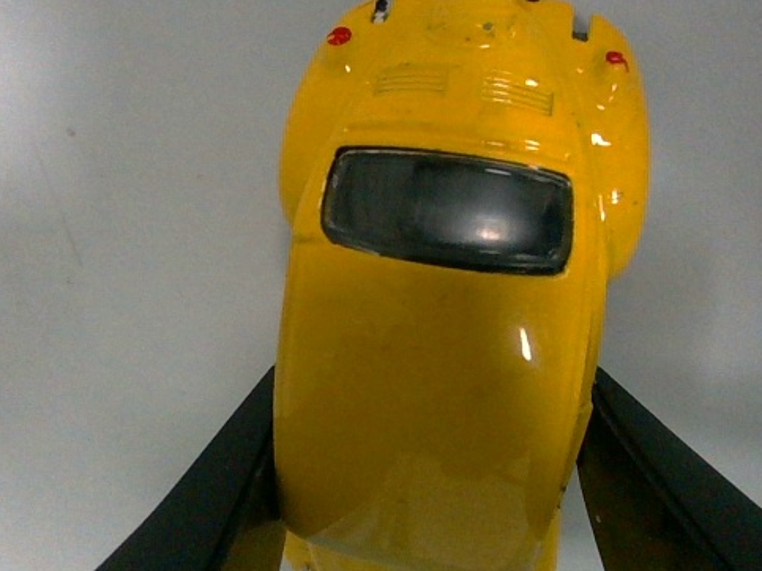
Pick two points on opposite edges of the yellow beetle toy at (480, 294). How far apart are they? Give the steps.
True size ≈ 3.7 cm
Opposite edges: (284, 289), (604, 298)
Apparent size = √((604 − 284)² + (298 − 289)²) = 320 px
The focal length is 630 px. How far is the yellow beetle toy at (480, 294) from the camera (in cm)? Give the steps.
Depth = focal length × true size / apparent size = 630 × 3.7 / 320 = 7.3 cm
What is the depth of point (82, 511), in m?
0.163
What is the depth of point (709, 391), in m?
0.108
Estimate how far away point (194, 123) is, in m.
0.110
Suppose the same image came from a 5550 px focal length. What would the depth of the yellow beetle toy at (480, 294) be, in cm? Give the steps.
Depth = focal length × true size / apparent size = 5550 × 3.7 / 320 = 64.2 cm
